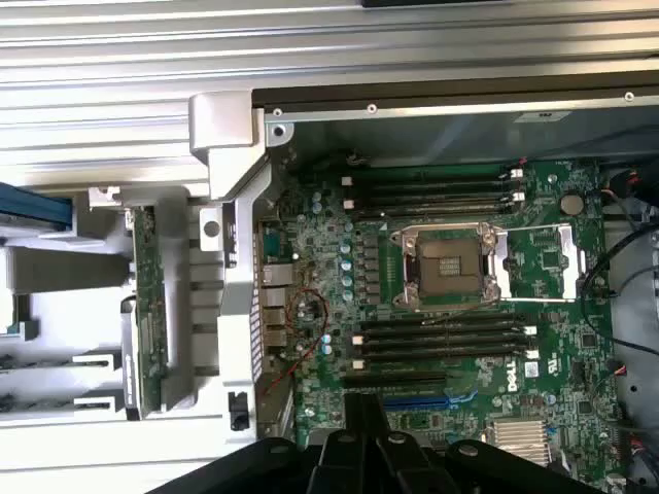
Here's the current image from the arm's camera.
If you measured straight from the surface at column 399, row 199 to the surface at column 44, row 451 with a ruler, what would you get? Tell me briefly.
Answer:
402 mm or so.
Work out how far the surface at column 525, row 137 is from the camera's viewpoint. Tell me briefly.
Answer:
Roughly 298 mm.
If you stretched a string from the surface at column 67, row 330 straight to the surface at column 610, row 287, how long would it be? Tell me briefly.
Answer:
It comes to 495 mm.
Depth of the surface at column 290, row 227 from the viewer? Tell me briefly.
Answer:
Close to 365 mm.
